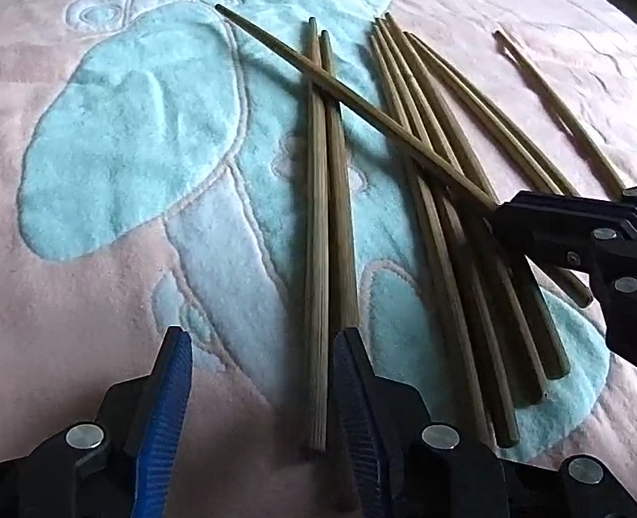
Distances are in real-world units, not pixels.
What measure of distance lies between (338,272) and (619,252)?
0.091 metres

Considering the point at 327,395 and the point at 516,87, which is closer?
the point at 327,395

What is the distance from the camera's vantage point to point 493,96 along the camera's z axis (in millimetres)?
254

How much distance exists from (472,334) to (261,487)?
0.275 feet

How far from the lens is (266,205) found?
182mm

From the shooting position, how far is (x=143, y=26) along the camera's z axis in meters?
0.247

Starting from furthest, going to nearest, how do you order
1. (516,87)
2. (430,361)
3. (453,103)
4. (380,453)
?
(516,87)
(453,103)
(430,361)
(380,453)

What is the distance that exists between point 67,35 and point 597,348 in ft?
0.987

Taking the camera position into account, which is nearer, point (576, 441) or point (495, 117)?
point (576, 441)

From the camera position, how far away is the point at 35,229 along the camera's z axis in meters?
0.155

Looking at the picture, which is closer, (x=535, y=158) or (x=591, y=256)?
(x=591, y=256)

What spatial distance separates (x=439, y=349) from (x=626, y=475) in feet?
0.278

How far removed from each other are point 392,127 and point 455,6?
191mm

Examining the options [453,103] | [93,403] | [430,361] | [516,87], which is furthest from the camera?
[516,87]

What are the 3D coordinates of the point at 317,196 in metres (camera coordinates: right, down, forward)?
(0.000, -0.023, 0.182)

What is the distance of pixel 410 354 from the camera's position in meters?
0.155

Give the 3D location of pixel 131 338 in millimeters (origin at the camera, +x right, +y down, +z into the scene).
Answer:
(-55, 25, 141)

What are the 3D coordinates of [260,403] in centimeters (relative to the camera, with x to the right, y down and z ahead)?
(-1.6, 4.1, 13.7)

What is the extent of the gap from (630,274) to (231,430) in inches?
4.62

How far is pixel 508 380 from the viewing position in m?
0.154

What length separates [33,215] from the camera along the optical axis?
159 millimetres

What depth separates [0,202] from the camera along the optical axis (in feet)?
0.523

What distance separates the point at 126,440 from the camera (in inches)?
2.99
